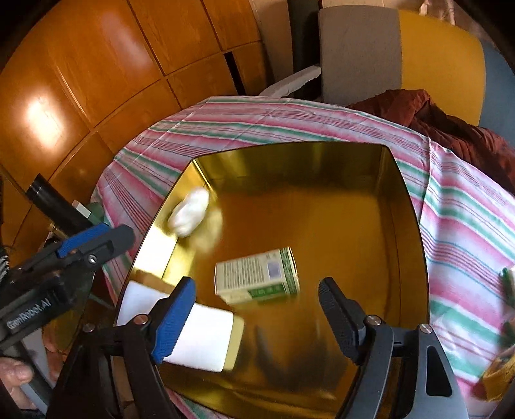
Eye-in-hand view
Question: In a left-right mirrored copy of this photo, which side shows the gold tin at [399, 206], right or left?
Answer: left

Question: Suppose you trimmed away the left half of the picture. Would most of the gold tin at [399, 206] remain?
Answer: yes

